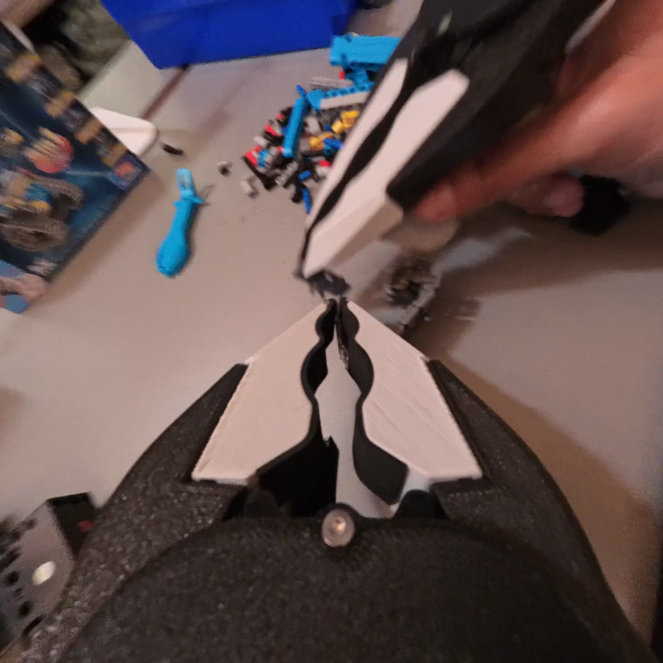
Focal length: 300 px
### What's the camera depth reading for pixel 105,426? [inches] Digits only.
8.4

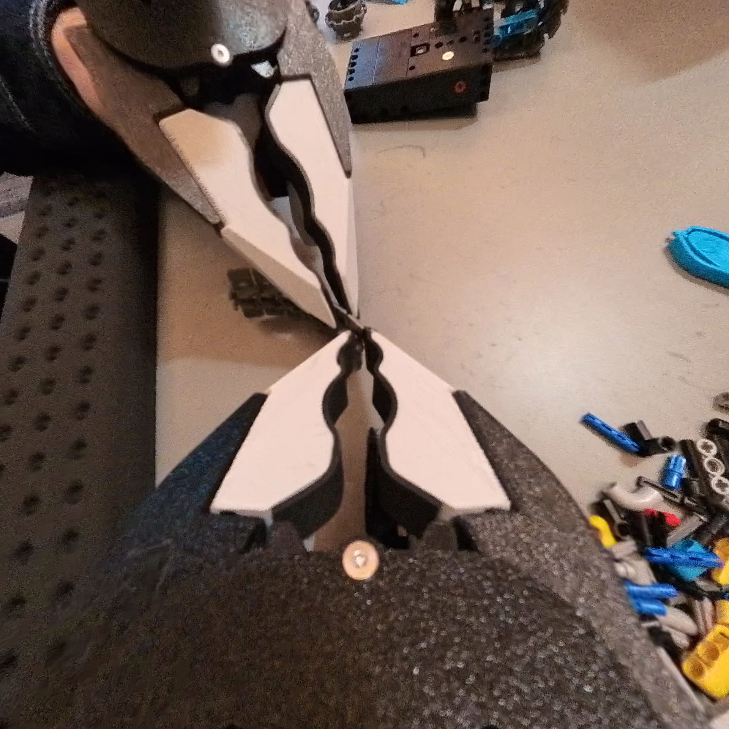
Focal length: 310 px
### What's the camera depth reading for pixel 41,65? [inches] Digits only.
7.0

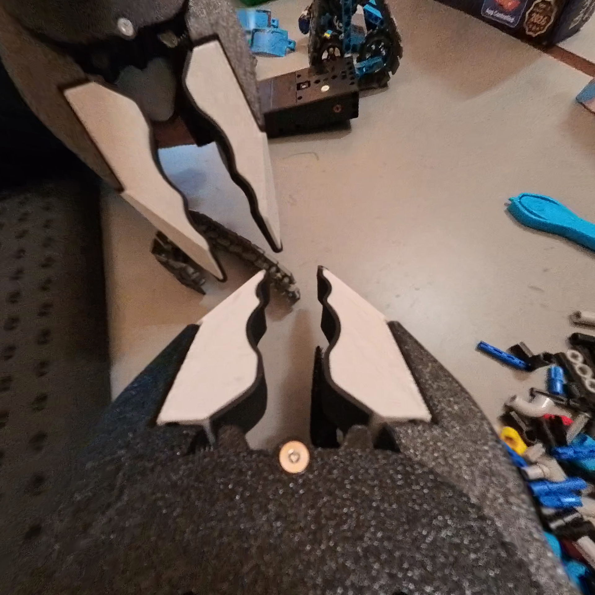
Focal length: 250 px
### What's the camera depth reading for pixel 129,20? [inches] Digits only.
4.0

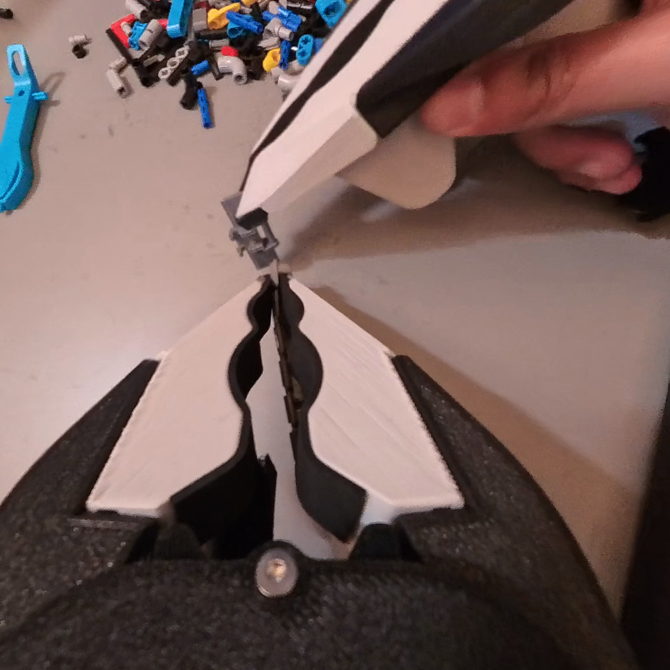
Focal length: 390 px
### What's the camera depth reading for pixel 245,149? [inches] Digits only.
7.8

